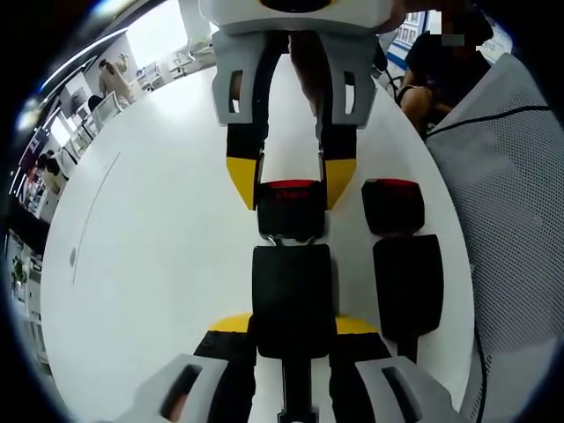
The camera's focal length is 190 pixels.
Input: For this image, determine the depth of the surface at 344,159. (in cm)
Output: roughly 11 centimetres
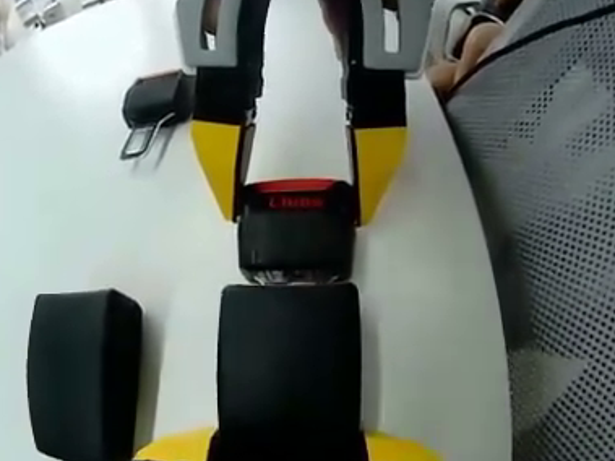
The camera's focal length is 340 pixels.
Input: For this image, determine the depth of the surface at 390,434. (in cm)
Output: roughly 11 centimetres
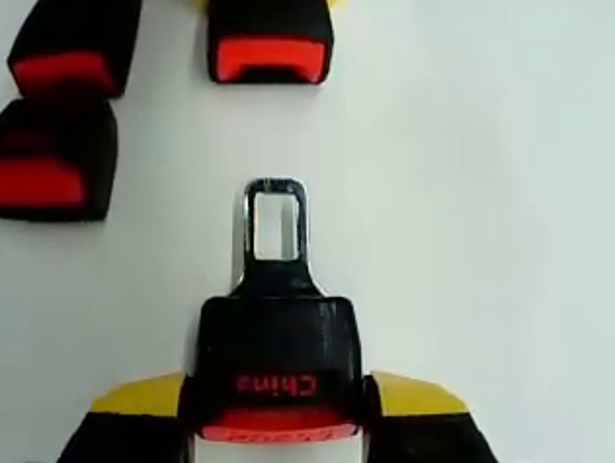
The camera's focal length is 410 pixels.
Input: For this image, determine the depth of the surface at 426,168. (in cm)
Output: roughly 17 centimetres
